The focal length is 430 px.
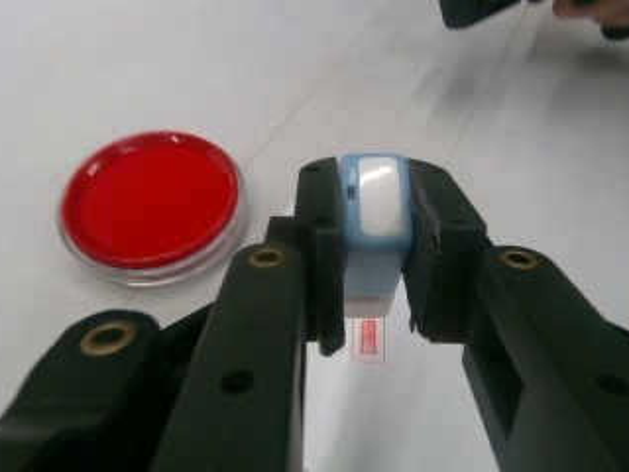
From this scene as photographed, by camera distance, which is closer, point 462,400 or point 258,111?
point 462,400

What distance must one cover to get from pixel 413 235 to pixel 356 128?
15.8 cm

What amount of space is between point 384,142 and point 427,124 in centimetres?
3.2

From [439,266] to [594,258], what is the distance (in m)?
0.16

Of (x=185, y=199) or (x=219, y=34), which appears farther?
(x=219, y=34)

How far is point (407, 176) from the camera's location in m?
0.10

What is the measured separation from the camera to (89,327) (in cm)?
6.5

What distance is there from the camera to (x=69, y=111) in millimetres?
244

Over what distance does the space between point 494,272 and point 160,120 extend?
8.53 inches

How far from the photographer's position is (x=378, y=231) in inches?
3.82

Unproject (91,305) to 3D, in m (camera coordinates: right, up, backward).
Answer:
(-0.090, -0.028, -0.177)

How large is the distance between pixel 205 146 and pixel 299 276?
0.15 meters

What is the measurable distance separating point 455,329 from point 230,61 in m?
0.24

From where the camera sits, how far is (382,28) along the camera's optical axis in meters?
0.30

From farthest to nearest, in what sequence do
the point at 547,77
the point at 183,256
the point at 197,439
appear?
the point at 547,77
the point at 183,256
the point at 197,439

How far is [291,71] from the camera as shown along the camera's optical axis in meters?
0.27

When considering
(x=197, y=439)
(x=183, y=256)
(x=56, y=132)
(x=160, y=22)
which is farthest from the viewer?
(x=160, y=22)

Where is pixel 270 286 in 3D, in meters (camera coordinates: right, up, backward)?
(-0.007, -0.008, -0.072)

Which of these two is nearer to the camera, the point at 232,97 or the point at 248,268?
the point at 248,268

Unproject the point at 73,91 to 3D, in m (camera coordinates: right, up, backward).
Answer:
(-0.140, 0.084, -0.254)

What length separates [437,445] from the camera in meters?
0.15

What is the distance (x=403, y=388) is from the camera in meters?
0.16

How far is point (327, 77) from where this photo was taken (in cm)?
26.9
